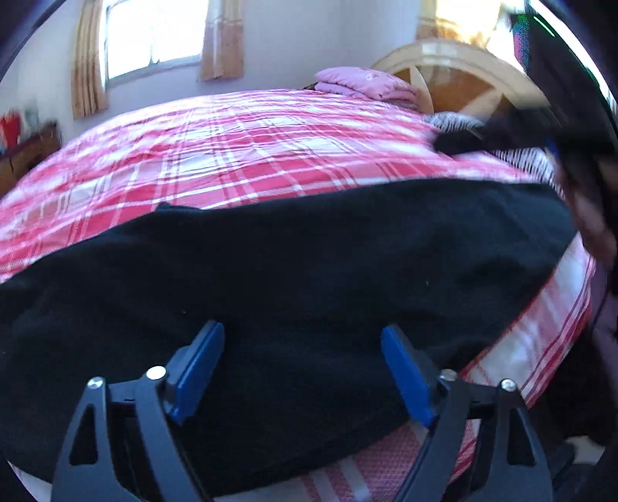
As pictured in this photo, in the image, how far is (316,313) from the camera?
0.366 ft

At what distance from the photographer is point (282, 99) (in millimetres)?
715

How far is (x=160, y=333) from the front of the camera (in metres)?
0.09

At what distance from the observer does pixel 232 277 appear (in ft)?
0.39

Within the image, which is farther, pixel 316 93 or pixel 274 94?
pixel 316 93

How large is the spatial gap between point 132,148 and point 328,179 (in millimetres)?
360

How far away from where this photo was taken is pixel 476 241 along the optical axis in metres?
0.15

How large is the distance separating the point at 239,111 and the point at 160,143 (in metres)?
0.27

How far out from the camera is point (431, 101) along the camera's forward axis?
0.98 m

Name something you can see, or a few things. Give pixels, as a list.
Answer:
- wooden headboard (456, 77)

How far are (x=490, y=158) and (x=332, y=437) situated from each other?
738mm

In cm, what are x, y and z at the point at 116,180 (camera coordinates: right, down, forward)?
(-22.7, -10.3, 21.1)

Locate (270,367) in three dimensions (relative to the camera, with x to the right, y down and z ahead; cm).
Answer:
(-1.3, 4.5, 9.4)

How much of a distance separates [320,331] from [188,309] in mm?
64

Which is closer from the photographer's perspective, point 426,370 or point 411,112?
point 426,370

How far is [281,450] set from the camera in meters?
0.07

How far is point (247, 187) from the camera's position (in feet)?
0.65

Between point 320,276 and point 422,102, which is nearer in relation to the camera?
point 320,276
